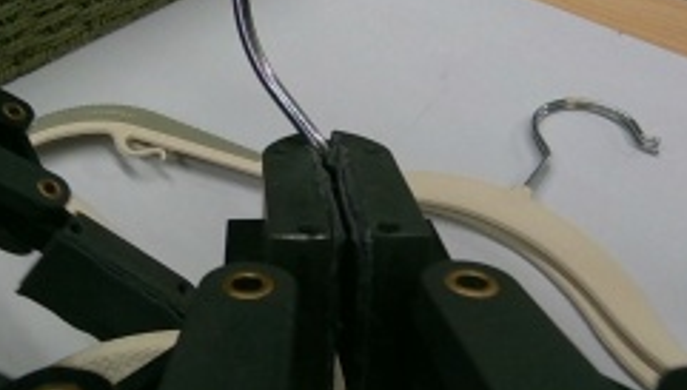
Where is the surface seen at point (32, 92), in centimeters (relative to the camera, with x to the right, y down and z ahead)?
(-17.1, -5.6, 32.1)

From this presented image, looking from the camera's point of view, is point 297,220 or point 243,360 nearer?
point 243,360

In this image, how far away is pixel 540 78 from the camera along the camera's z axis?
13.01 inches

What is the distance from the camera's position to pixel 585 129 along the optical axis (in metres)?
0.306

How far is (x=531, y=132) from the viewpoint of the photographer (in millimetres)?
304

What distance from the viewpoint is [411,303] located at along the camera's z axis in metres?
0.078

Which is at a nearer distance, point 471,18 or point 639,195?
point 639,195

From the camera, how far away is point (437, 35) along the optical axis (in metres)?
0.357

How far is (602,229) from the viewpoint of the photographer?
0.267 meters

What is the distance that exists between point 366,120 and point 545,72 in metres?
0.101

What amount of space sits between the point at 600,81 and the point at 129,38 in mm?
262

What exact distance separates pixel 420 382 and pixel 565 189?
220mm

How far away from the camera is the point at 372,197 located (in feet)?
0.286

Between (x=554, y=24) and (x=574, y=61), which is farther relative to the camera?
(x=554, y=24)

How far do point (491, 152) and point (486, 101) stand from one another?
37mm

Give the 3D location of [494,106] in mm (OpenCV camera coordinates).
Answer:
(74, -44, 316)

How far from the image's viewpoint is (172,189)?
0.276m

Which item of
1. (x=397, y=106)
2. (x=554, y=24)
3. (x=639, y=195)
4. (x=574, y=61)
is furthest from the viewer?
(x=554, y=24)

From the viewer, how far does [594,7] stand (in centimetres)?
41.3

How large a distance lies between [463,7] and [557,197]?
0.152m

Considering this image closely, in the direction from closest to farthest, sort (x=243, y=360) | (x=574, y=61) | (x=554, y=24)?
(x=243, y=360)
(x=574, y=61)
(x=554, y=24)

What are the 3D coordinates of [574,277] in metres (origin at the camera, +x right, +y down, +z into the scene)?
(0.085, 0.030, 0.245)

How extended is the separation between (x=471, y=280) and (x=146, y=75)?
11.61 inches
